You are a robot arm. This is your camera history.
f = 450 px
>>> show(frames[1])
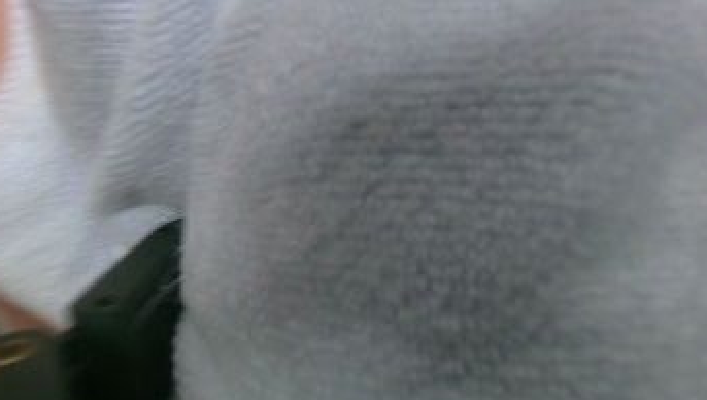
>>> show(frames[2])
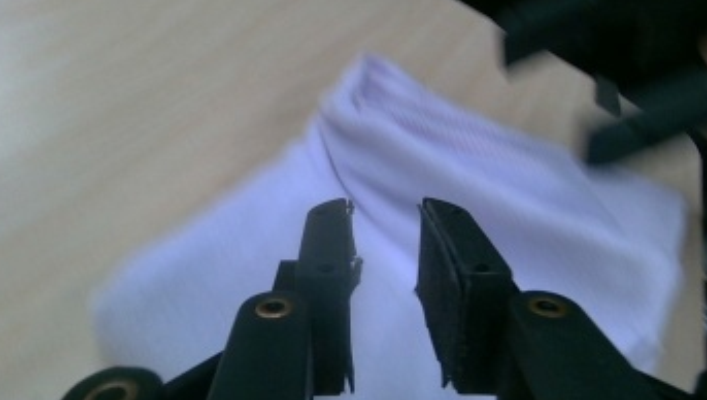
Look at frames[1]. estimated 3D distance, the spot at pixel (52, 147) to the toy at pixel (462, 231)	0.08 meters
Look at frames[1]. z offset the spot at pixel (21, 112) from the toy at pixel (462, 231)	0.04 meters
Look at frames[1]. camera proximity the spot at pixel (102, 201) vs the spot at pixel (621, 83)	The spot at pixel (621, 83)
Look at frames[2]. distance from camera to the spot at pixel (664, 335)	0.24 meters
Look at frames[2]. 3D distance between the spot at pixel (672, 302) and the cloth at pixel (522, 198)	0.11 meters
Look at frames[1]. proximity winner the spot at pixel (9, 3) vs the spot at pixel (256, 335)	The spot at pixel (256, 335)
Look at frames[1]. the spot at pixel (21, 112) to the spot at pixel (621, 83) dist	0.11 meters
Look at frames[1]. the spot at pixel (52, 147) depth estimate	0.09 meters
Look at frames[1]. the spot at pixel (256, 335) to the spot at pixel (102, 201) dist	0.05 meters
